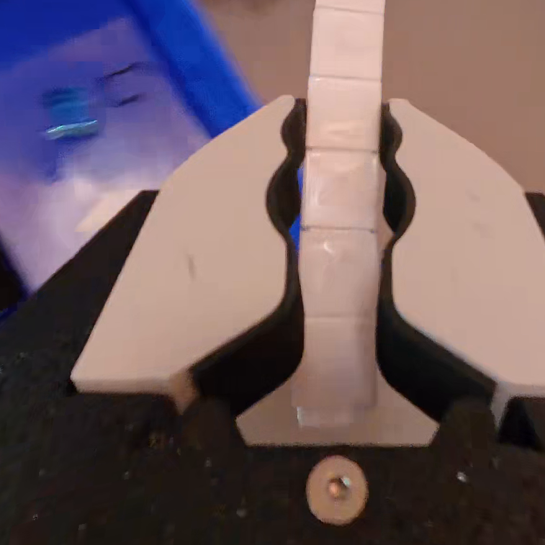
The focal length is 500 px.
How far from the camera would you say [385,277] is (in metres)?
0.077

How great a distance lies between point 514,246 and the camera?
0.078 metres

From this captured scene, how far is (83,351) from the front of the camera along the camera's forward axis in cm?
7.4

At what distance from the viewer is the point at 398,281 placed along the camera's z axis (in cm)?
7.6

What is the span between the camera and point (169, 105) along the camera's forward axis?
33.7cm

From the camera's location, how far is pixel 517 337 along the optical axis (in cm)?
6.8

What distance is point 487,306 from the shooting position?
2.82 inches

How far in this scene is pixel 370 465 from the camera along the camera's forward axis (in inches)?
2.23
